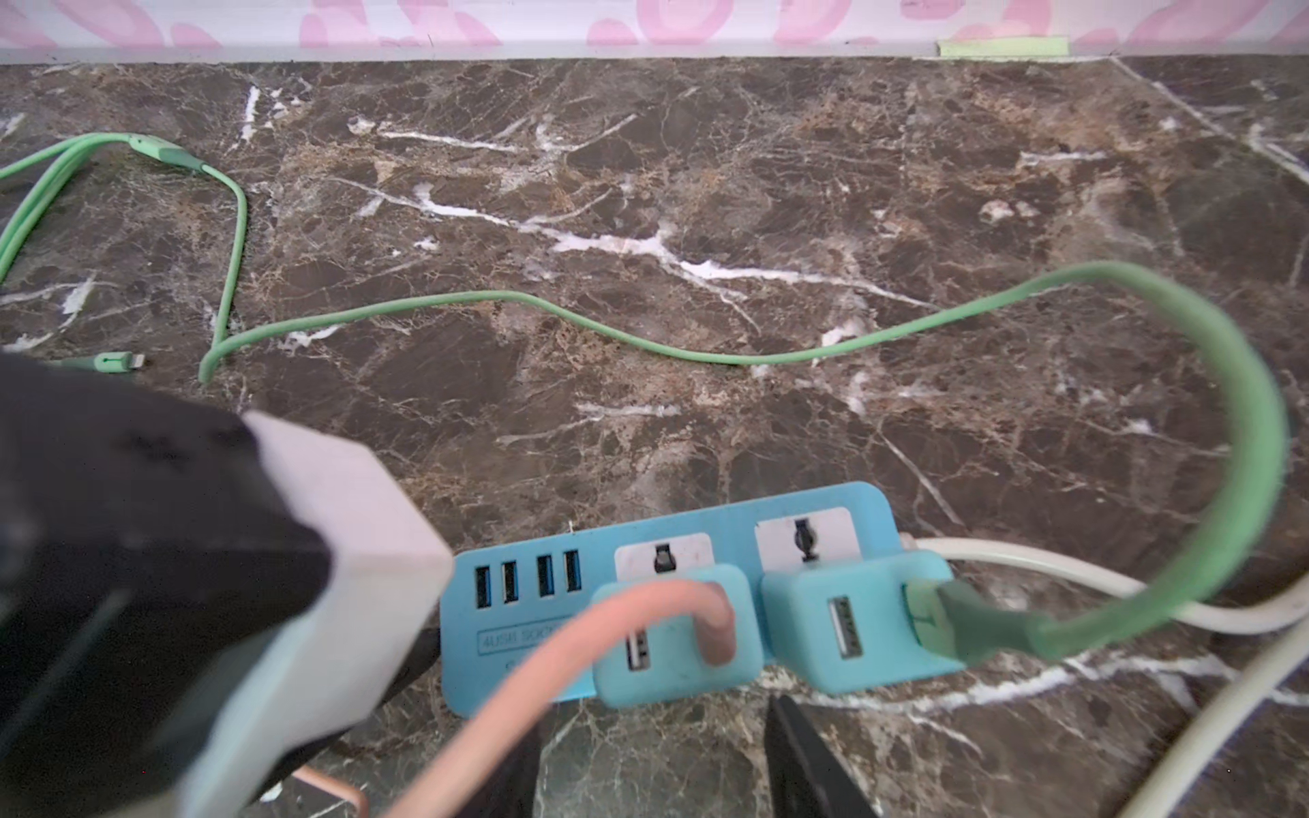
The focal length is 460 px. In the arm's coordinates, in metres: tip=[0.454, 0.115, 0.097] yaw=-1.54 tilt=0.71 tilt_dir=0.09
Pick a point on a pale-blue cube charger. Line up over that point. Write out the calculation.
Pale-blue cube charger: pixel (673, 638)
Spot straight below the gripper: (654, 656)
Gap right in the image ≈ 0.005 m
Gap up in the image ≈ 0.004 m
Image right, in the arm's axes = (cos(yaw), sin(yaw)) = (cos(-1.54), sin(-1.54)) = (0.031, -1.000)
Image up, in the arm's axes = (-sin(yaw), cos(yaw)) = (1.000, 0.031)
Move = gap right * image right + gap up * image up = 0.005 * (0.031, -1.000) + 0.004 * (1.000, 0.031) = (0.004, -0.005) m
Goal = tip + move = (0.454, 0.115) + (0.004, -0.005) = (0.458, 0.110) m
Distance to move = sqrt(0.004^2 + (-0.005)^2) = 0.006 m
Lined up before the move (within 0.02 m)? 0.006 < 0.02, so yes
